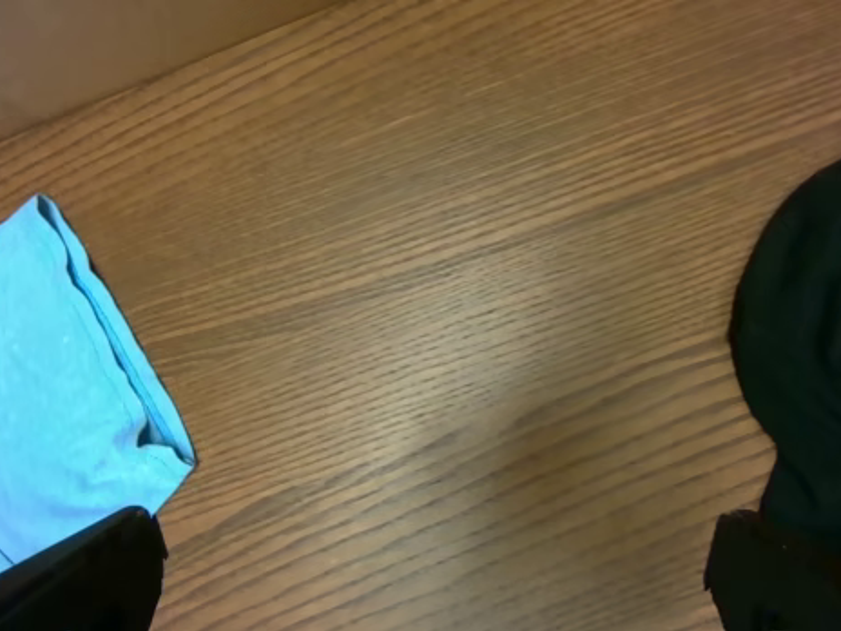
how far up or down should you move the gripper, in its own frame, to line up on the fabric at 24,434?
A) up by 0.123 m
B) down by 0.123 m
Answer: B
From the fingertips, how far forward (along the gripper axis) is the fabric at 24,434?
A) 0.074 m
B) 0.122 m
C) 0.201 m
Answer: C
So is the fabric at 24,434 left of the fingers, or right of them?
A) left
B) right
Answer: A
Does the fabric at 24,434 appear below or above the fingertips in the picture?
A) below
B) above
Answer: B
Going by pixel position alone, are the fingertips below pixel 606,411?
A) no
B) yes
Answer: B
